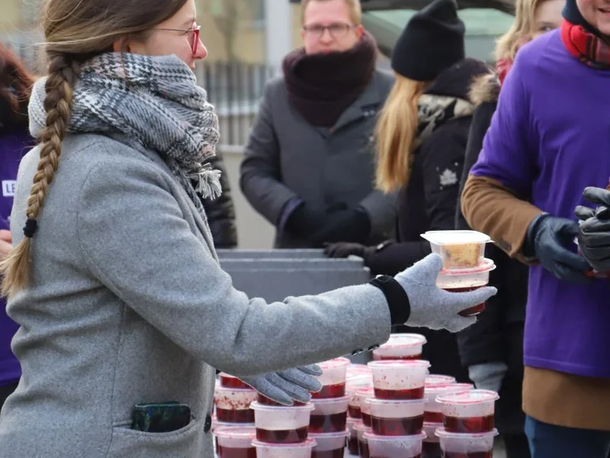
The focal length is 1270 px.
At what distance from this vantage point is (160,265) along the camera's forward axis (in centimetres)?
220

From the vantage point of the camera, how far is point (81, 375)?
2.28m

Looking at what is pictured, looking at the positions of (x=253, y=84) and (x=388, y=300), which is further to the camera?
(x=253, y=84)

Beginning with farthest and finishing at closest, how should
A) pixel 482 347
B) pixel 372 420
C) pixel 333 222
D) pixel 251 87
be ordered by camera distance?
pixel 251 87 > pixel 333 222 > pixel 482 347 > pixel 372 420

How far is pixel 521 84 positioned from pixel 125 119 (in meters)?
1.72

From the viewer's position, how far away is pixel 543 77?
363 centimetres

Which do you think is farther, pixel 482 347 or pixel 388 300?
pixel 482 347

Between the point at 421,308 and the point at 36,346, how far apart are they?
71 cm

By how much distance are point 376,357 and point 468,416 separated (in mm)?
428

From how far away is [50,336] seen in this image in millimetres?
2314

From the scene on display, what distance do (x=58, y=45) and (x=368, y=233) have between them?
342cm

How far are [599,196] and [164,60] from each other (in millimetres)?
1259

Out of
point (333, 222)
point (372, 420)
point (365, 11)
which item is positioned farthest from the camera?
point (365, 11)

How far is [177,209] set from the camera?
7.42 ft

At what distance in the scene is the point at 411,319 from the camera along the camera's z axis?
2.36 m

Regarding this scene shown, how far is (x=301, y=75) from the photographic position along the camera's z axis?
19.8 feet

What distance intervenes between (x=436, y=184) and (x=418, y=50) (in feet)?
1.93

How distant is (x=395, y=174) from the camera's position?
15.5ft

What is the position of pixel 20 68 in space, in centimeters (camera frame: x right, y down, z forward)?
(-94, -53, 422)

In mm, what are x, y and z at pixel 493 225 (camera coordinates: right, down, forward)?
(542, -9, 3632)

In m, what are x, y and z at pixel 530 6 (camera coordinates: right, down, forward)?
(0.78, -0.77, 4.38)

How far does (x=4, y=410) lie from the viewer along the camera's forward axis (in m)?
2.39

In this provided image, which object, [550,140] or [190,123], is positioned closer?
[190,123]
